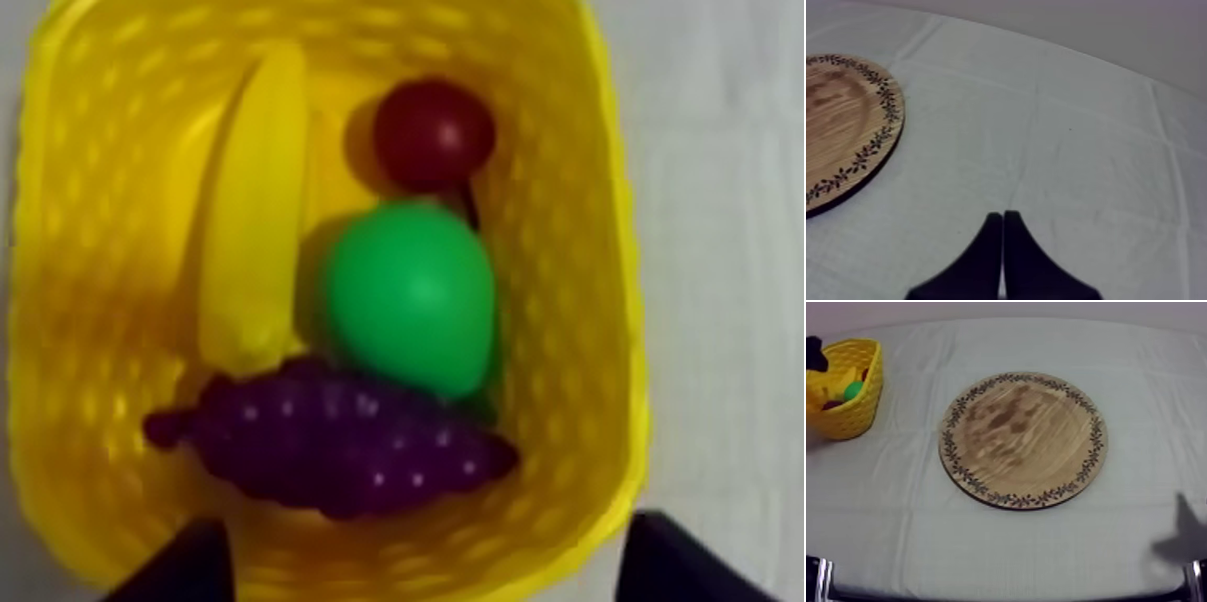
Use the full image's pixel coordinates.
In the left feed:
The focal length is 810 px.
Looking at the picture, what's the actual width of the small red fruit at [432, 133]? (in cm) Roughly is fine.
5 cm.
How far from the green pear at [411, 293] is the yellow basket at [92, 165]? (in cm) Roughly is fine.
12 cm.
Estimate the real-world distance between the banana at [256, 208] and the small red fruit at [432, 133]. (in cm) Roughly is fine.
7 cm.
